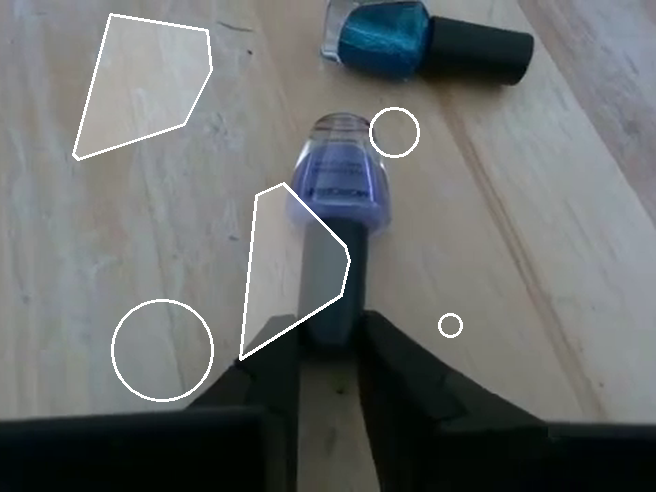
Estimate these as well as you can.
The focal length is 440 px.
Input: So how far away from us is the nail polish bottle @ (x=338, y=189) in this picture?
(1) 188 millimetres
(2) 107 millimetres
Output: 2
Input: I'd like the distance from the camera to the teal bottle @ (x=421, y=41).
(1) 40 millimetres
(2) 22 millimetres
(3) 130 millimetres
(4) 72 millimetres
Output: 3
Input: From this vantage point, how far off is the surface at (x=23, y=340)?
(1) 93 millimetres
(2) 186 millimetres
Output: 1
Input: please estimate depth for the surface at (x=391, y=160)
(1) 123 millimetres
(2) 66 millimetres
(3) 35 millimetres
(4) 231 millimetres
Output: 1
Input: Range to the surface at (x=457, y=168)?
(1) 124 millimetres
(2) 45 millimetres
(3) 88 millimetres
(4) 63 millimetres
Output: 1
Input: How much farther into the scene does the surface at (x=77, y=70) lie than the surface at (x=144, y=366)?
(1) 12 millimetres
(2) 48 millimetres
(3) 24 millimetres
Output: 3
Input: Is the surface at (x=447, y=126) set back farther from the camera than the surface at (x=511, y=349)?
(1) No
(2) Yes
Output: 2
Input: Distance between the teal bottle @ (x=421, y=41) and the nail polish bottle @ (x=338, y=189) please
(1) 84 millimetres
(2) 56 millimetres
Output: 2
